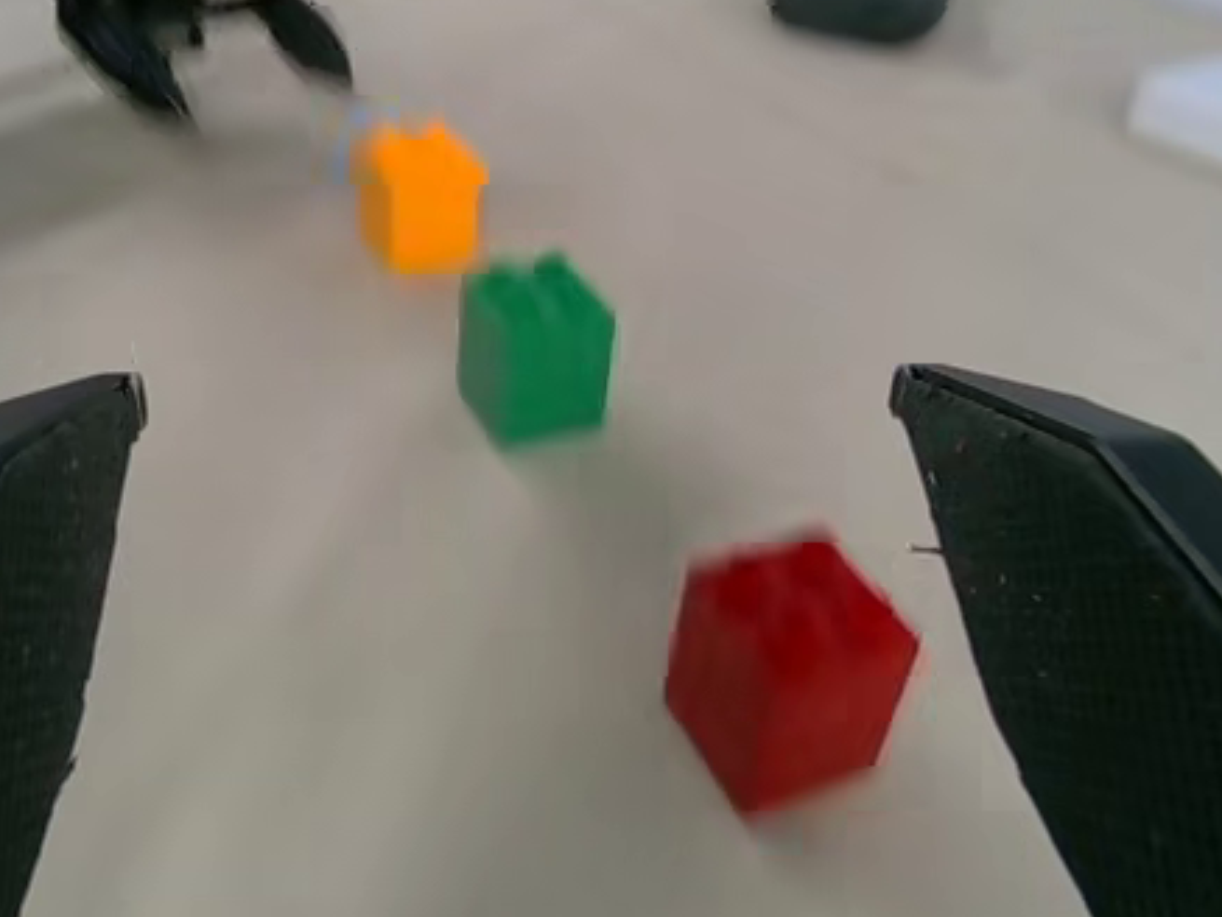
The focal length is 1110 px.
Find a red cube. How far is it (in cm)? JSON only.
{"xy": [795, 669], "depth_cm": 19.0}
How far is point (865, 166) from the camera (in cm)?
46.5
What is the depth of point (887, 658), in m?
0.195
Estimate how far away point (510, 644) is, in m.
0.239
